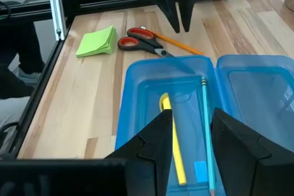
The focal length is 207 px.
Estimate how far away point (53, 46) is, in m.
0.465
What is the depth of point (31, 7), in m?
0.563
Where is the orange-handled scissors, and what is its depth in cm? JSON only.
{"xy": [141, 39], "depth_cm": 43.4}
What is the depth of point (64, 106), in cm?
34.2
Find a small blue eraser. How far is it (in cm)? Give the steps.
Pixel: (201, 171)
Edges: (200, 161), (201, 182)
Apparent size = √((201 - 200)² + (182 - 161)²) = 21 px
True size ≈ 2.4 cm
Distance from the camera = focal length × true size / apparent size = 207 × 2.4 / 21 = 23.7 cm
